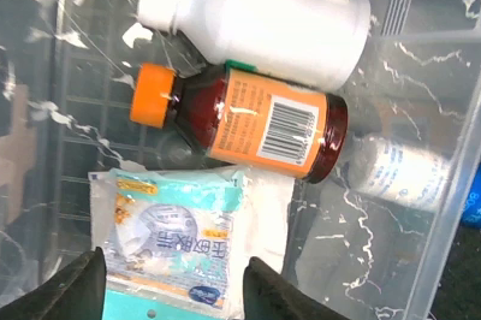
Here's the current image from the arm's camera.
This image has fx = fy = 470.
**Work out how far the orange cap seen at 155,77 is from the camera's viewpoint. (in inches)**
8.5 inches

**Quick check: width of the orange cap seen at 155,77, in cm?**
1.6 centimeters

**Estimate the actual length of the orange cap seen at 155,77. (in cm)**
2.8 centimeters

